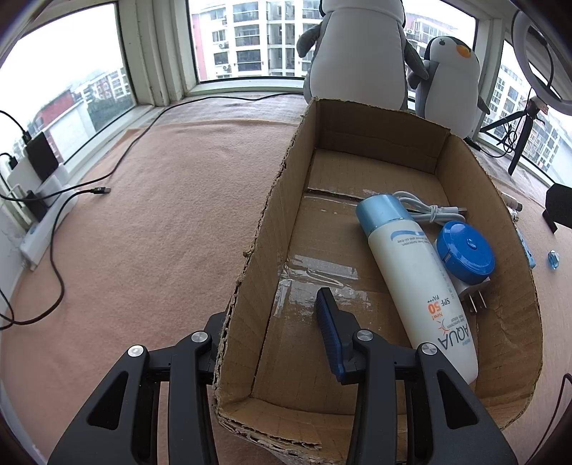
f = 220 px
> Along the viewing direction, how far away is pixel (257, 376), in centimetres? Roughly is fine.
~10 cm
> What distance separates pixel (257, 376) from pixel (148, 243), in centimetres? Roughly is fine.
~14 cm
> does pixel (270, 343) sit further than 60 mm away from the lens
yep
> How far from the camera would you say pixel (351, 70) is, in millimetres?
~242 mm
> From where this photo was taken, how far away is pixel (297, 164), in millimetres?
~149 mm
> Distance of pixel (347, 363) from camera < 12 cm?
yep
